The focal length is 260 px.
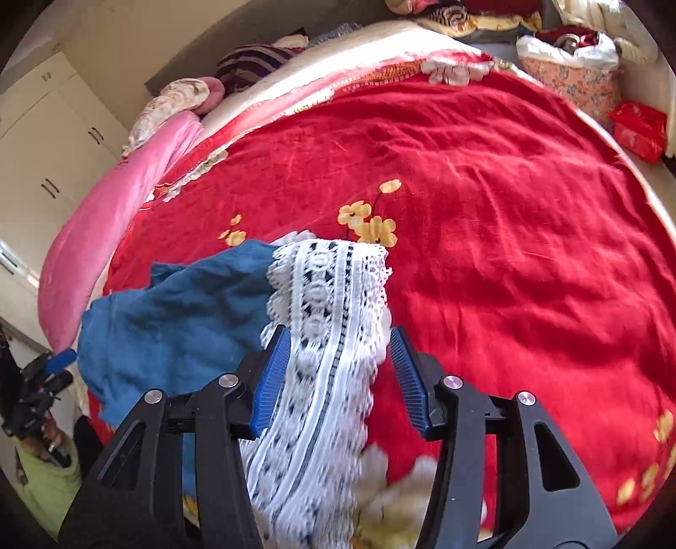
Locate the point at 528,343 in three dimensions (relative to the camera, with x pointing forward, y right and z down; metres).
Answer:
(0.103, 0.098, 0.038)

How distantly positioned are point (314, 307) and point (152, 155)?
37.49 inches

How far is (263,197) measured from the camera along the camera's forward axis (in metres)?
0.27

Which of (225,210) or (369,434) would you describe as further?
(225,210)

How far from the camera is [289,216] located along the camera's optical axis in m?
0.23

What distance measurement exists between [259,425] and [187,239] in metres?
0.31

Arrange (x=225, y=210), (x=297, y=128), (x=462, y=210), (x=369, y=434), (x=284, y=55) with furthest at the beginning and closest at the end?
1. (x=284, y=55)
2. (x=297, y=128)
3. (x=225, y=210)
4. (x=462, y=210)
5. (x=369, y=434)

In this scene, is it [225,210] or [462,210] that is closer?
[462,210]

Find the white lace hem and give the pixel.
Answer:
(325, 321)

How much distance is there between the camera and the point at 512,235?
0.433ft

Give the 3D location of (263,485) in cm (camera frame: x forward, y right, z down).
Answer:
(10.2, -4.1, 12.0)

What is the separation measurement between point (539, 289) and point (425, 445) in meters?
0.10

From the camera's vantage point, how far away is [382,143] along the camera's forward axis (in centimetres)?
23.1

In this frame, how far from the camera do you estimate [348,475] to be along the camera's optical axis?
96 mm

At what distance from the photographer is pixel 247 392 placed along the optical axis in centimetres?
7.3

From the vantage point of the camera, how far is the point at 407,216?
0.17m

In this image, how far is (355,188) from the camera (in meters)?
0.20

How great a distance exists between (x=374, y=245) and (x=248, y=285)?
0.09 metres
